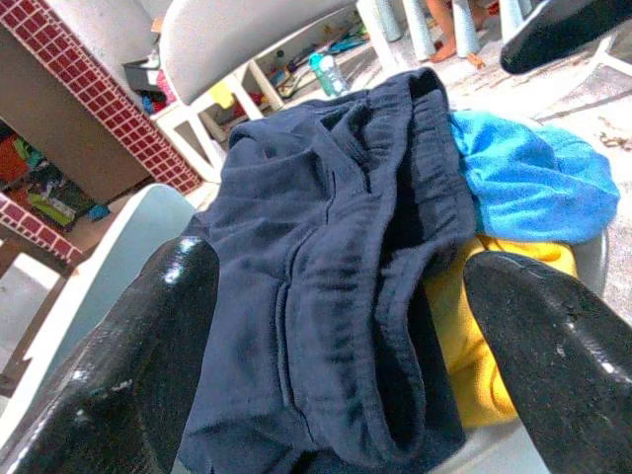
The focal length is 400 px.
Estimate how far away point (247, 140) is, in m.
0.295
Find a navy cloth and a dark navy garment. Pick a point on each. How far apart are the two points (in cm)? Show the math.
Navy cloth: at (540, 185), depth: about 19.4 cm
Dark navy garment: at (343, 202), depth: about 21.6 cm
Difference across the image: about 9.6 cm
Depth difference = 21.6 - 19.4 = 2.2 cm
Total distance = sqrt(difference across the image^2 + depth difference^2) = sqrt(9.6^2 + 2.2^2) = 9.8 cm
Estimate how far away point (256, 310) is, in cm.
18.7
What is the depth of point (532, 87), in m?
1.265
